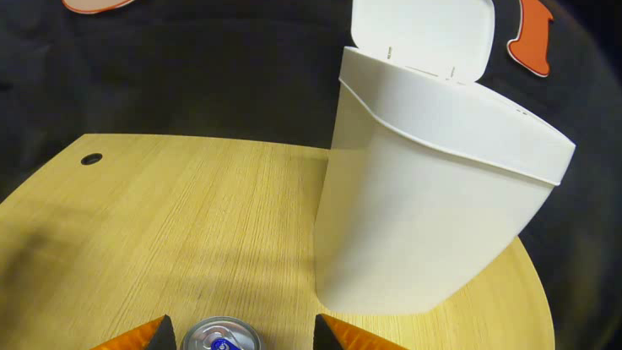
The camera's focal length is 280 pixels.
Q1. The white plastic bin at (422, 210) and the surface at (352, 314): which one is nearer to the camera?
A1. The white plastic bin at (422, 210)

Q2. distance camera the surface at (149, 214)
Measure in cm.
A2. 35.0 cm

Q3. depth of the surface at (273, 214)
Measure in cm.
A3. 40.2 cm

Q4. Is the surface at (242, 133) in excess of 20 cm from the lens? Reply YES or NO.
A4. YES

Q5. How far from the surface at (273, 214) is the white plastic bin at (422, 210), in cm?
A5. 26.8 cm

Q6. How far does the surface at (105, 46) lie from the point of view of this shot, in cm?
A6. 36.7 cm

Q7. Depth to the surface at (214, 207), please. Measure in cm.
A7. 39.2 cm

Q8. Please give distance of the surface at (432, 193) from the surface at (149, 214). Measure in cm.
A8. 37.5 cm

